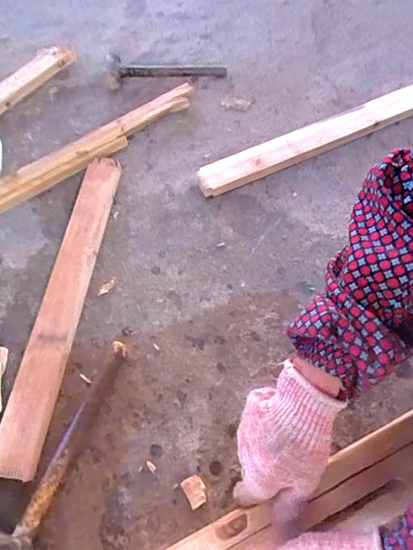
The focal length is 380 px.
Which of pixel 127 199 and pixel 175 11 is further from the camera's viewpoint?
pixel 175 11

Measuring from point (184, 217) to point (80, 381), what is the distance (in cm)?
27.5

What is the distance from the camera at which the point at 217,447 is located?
0.43m

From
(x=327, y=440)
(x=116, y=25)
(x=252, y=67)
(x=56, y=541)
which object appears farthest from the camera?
(x=116, y=25)

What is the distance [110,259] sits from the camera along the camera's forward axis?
554mm

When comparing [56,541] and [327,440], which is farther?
[56,541]

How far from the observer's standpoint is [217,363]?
0.47 metres

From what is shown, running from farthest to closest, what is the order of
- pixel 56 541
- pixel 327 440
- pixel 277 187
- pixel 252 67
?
pixel 252 67, pixel 277 187, pixel 56 541, pixel 327 440

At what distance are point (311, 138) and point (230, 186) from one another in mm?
157

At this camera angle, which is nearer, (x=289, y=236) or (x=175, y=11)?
(x=289, y=236)

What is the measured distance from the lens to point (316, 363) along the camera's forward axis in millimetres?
333

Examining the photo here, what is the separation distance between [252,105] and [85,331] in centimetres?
48.7

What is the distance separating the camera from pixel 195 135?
25.81 inches

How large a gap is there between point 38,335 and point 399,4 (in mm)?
946

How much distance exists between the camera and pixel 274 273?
0.53 metres

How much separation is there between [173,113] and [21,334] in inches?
17.72

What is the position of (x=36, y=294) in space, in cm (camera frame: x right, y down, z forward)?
(-23.9, 2.8, 53.1)

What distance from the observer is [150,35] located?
0.79 meters

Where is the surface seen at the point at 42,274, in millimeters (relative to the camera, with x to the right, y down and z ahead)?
(-237, -1, 546)

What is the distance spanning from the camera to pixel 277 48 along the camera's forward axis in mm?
760

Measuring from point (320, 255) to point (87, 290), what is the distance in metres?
0.33

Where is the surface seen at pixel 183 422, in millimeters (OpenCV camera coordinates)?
(-27, 172, 442)

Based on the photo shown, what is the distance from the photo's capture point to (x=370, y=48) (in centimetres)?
72.9
